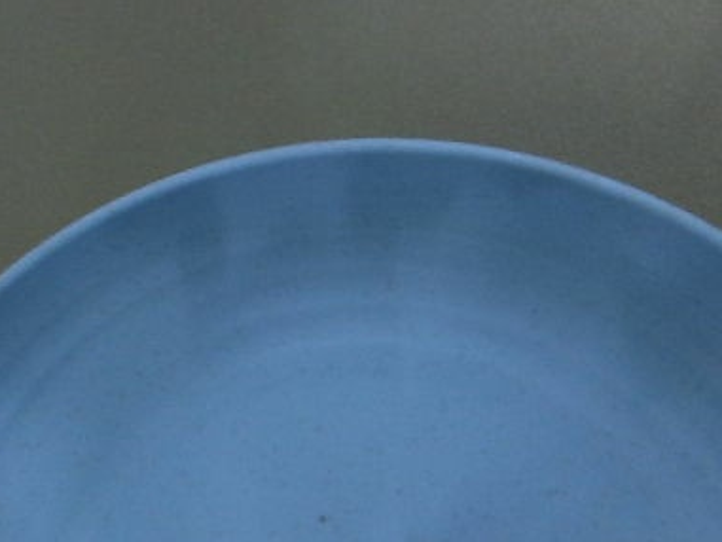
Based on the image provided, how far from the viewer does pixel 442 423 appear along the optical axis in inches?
7.22

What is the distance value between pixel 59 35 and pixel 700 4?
0.447 ft

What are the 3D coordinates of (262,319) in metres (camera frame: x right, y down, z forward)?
(-0.021, 0.010, 0.182)

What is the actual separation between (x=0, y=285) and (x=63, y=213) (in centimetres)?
3.4

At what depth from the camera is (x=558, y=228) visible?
169mm

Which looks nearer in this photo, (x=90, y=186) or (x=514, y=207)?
(x=514, y=207)

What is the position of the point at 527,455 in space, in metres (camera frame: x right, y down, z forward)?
(0.034, 0.038, 0.183)

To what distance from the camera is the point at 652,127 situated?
18.5 cm

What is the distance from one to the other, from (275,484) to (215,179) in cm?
6.6

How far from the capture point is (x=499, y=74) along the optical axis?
0.187 m

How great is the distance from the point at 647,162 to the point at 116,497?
0.131m

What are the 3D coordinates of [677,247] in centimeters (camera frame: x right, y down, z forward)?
(5.8, -0.4, 16.7)

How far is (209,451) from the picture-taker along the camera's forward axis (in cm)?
18.5

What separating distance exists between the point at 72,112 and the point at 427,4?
3.20 inches

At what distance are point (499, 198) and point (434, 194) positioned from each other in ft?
0.039

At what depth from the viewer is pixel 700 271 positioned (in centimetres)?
16.8

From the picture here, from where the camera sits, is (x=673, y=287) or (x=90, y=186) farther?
(x=90, y=186)

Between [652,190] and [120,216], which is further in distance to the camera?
[652,190]

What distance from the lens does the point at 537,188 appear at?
0.164 meters

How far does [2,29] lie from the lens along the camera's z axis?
0.633ft

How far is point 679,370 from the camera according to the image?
6.94 inches
